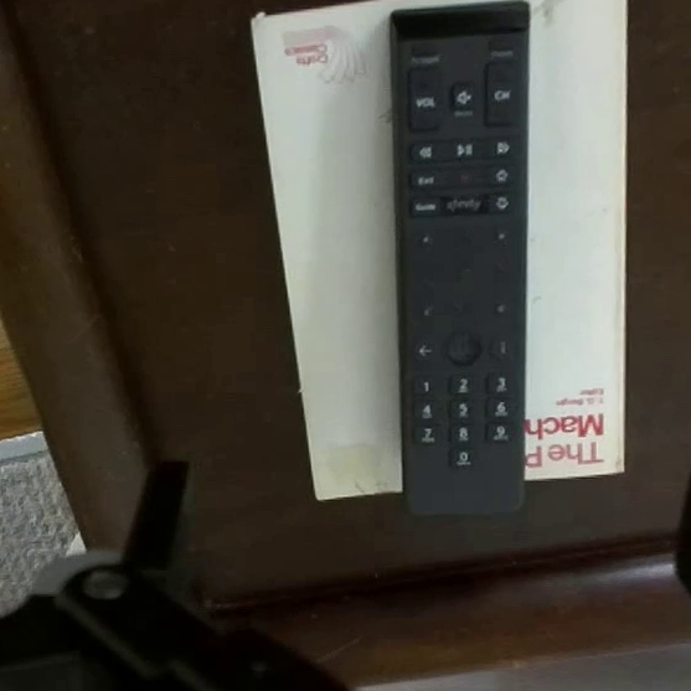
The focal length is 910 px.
Operator: Would the black remote be narrow enough to fit between fingers spread 0.03 m apart?
Robot: No
Operator: Moving the white book horizontally to reach the black remote: right or left?
Robot: Right
